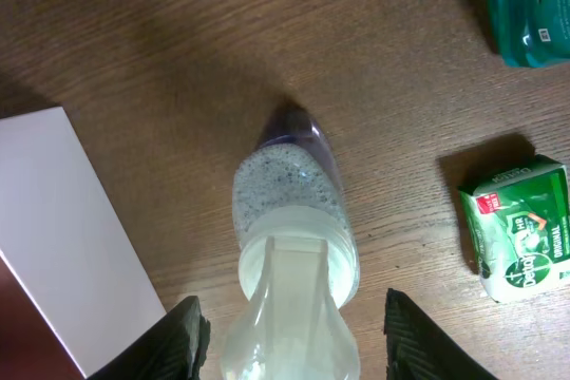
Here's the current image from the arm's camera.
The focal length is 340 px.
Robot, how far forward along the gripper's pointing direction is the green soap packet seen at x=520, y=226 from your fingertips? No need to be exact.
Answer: 11 cm
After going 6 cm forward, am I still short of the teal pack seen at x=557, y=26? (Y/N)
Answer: Y
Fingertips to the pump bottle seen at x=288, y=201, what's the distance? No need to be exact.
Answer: 4 cm
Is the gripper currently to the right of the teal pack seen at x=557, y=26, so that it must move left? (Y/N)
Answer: N
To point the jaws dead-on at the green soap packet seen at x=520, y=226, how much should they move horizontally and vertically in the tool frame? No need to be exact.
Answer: right 14 cm; down 3 cm
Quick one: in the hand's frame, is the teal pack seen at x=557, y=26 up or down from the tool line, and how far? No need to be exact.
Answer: up 7 cm
